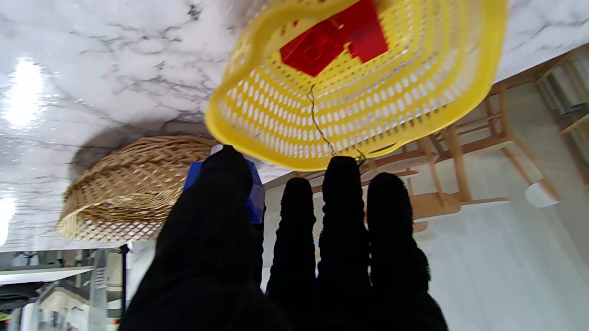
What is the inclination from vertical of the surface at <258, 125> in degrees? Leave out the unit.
20
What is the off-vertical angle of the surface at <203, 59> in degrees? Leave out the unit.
90
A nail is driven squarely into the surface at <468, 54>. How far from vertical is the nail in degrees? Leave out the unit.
83
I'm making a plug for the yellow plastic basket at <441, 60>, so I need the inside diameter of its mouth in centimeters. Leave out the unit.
16
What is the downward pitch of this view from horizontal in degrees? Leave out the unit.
22
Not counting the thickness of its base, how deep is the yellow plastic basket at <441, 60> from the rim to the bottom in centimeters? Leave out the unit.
7
